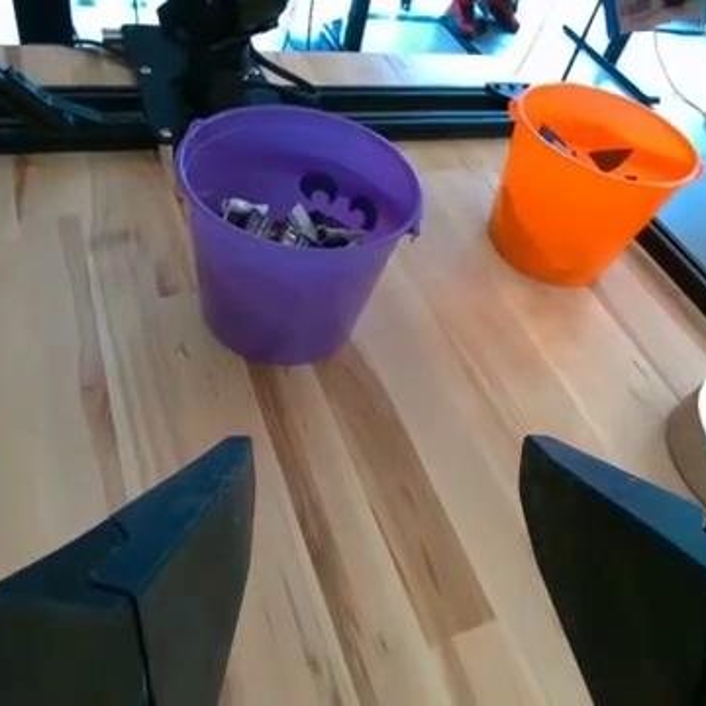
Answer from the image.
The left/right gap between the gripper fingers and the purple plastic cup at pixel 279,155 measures 5.3 cm to the left.
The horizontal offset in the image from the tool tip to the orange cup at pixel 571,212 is 16.6 cm to the right.
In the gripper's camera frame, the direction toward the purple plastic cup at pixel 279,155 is up.
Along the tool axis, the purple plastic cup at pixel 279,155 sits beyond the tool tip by 36.9 cm.
